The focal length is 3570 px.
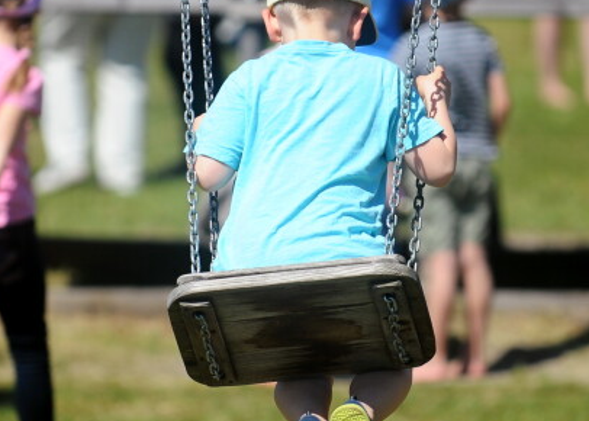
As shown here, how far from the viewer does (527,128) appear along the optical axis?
96.7 feet

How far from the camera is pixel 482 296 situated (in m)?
15.0

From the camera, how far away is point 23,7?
35.3ft

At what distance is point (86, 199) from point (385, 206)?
50.5 ft

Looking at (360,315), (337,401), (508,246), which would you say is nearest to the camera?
(360,315)

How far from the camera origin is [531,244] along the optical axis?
20.8 m

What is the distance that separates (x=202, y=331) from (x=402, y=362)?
463 millimetres

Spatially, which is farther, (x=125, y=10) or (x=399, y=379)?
(x=125, y=10)

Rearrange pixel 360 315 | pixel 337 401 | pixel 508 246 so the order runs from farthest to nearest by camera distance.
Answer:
1. pixel 508 246
2. pixel 337 401
3. pixel 360 315

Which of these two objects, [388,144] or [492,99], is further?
[492,99]

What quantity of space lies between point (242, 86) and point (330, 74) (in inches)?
7.9

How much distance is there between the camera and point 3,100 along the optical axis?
10557 millimetres

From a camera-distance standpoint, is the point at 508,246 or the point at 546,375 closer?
the point at 546,375

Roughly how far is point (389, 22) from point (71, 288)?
14.0 feet

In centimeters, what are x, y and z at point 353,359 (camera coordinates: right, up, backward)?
(13, -32, -781)

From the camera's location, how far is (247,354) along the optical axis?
7750 mm

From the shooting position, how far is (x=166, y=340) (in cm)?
1628

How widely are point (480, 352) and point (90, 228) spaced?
259 inches

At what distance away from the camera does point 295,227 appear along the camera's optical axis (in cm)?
763

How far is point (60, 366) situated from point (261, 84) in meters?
7.49

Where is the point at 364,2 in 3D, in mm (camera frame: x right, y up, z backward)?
(156, 461, -7911)

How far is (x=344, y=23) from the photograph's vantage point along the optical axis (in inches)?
313

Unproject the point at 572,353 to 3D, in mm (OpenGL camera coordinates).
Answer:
(1230, -632, -15799)
